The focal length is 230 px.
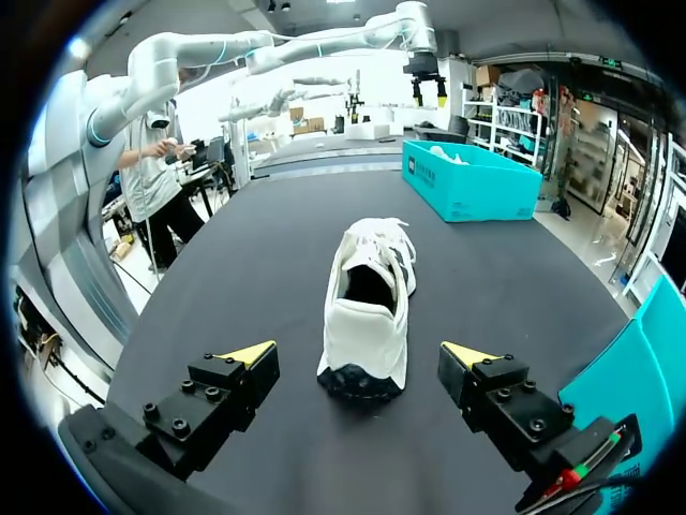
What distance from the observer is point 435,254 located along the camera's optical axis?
0.386m

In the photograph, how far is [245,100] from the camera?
4.461 ft

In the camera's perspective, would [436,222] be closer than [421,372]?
No

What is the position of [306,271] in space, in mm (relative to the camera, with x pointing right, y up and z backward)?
(-89, -13, -363)

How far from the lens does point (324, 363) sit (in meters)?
0.222

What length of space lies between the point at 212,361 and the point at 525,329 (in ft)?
1.113

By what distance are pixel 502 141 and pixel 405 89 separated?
6.814 feet

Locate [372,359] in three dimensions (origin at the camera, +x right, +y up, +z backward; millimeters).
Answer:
(9, -70, -155)

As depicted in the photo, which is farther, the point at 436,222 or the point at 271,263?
the point at 436,222

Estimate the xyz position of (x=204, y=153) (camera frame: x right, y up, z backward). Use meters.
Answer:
(-3.013, 2.128, -3.198)

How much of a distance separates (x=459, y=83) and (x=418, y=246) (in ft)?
16.897

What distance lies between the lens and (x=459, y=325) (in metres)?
0.263

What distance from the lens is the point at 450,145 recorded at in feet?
2.300

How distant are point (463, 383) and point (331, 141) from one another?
2.161 metres

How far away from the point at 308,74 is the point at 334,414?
179.3cm

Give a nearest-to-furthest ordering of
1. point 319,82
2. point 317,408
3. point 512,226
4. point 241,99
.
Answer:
point 317,408, point 512,226, point 319,82, point 241,99

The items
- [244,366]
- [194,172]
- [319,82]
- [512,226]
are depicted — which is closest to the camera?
[244,366]

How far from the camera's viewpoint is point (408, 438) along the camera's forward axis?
161 millimetres

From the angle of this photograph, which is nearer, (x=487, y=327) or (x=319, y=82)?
(x=487, y=327)

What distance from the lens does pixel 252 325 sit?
0.276 meters

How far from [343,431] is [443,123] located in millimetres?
4914

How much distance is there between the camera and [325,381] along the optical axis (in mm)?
210

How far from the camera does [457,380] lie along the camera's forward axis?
83 mm
